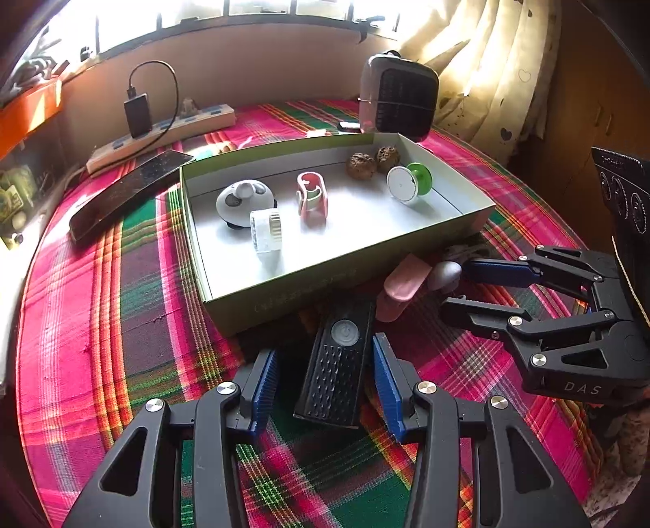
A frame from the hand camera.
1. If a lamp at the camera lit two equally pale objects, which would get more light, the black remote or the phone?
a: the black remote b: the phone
a
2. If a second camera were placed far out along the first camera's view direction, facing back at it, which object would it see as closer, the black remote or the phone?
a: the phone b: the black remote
a
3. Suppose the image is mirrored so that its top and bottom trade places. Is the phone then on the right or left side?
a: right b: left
b
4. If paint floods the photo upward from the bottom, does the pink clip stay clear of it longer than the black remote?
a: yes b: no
a
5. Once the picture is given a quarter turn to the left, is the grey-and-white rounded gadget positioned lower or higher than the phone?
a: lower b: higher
b
